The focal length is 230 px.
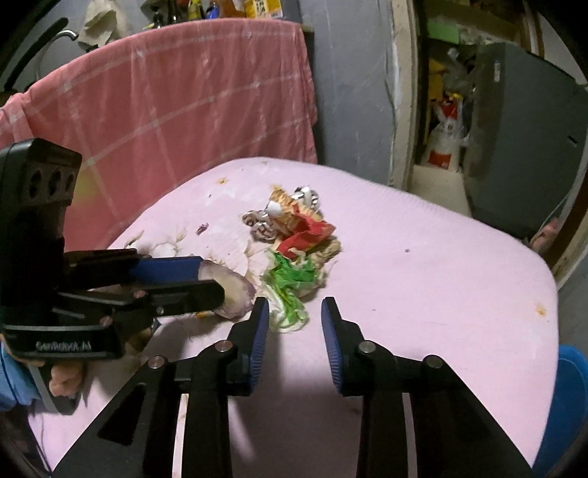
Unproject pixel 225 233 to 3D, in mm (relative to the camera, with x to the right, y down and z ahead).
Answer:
(-59, -10, 194)

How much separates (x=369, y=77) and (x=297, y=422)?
2.080ft

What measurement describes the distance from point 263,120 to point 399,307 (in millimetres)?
406

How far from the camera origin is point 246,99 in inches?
13.28

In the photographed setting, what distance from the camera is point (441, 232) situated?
0.164 m

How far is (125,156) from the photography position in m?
0.217

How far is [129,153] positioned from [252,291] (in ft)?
0.811

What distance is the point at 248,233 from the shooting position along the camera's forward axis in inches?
7.64

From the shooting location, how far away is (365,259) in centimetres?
15.8

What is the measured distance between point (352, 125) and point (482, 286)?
0.560m

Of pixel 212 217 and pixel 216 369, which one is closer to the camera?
pixel 216 369

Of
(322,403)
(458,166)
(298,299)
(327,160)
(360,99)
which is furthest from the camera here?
(458,166)

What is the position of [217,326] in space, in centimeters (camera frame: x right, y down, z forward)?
(-4.6, 5.0, 12.8)

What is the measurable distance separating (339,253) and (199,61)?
0.335 meters

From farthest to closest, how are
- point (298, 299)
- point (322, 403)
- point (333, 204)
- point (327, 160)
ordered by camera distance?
point (327, 160) → point (333, 204) → point (298, 299) → point (322, 403)

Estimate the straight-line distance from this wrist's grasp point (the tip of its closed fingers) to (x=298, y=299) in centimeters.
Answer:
0.9

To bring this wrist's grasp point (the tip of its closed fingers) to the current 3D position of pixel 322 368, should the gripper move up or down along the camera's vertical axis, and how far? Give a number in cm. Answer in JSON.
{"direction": "down", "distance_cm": 2.9}

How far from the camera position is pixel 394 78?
0.391 metres

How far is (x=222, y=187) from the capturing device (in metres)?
0.238

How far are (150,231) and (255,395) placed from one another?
194 mm

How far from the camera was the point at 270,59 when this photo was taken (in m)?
0.328

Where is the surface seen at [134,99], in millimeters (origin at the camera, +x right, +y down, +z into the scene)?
(-199, -184, 188)

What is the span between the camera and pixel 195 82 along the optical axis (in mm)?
247

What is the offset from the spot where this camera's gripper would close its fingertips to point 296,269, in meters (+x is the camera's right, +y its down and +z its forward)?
(0.002, -0.022, 0.005)

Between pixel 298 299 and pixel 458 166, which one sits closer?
pixel 298 299

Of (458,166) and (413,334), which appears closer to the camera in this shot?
(413,334)

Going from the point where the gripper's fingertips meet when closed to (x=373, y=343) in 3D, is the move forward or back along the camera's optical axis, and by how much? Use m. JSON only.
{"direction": "back", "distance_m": 0.051}
